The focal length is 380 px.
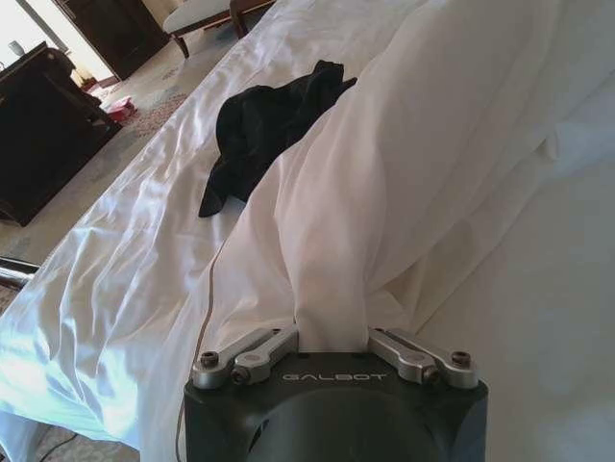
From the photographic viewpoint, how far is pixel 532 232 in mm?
247

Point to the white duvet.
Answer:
(332,290)

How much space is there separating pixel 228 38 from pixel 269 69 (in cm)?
318.9

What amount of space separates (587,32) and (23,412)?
0.937 meters

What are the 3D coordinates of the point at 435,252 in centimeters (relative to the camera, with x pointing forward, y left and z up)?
(25.8, -9.2, -1.3)

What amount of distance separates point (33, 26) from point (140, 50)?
113.2 centimetres

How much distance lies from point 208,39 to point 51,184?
2.145 m

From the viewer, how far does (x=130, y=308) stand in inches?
20.77

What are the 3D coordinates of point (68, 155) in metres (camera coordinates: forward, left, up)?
(3.196, 1.998, 0.675)

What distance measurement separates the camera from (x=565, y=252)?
23.0 centimetres

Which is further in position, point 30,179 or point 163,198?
point 30,179

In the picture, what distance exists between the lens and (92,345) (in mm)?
524

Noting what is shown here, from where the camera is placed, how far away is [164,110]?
3.103 m

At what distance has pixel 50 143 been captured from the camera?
121.44 inches

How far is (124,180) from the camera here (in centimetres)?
85.5

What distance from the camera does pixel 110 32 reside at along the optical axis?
4298 millimetres

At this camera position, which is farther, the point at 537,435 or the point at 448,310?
the point at 448,310

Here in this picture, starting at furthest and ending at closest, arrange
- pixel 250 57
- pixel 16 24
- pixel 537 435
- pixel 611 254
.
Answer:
pixel 16 24 → pixel 250 57 → pixel 611 254 → pixel 537 435
